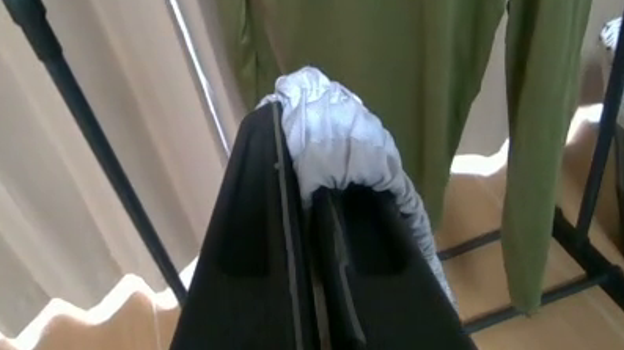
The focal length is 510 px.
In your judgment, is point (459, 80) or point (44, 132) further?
point (44, 132)

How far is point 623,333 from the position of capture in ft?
3.152

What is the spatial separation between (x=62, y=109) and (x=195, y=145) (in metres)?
0.227

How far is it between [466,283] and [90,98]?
781 millimetres

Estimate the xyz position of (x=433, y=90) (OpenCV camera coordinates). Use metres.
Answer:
(0.127, -0.090, 0.553)

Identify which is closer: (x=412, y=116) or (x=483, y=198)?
(x=412, y=116)

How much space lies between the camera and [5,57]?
0.667 m

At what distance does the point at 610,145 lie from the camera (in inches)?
37.88

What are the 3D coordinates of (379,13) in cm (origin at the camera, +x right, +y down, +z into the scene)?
(6.9, -16.8, 52.9)

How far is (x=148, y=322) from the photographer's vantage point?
3.519ft

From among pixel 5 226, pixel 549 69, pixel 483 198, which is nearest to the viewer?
pixel 549 69

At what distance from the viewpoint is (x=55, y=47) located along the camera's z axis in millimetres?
477

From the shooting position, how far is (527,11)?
1.492 feet

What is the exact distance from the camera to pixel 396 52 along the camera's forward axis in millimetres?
558

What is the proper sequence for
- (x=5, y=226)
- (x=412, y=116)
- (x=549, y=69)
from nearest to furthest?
(x=549, y=69) < (x=412, y=116) < (x=5, y=226)

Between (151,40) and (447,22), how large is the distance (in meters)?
0.433

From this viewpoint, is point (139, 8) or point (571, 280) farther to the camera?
point (571, 280)

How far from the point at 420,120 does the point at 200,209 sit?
52.0 centimetres

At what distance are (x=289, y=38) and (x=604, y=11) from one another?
69.7 cm

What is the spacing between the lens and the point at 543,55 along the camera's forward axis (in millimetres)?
450

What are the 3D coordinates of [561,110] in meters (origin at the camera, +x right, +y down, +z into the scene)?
(0.228, -0.060, 0.491)

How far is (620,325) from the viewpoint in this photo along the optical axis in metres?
0.970

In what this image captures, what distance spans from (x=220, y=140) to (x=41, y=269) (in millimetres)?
479
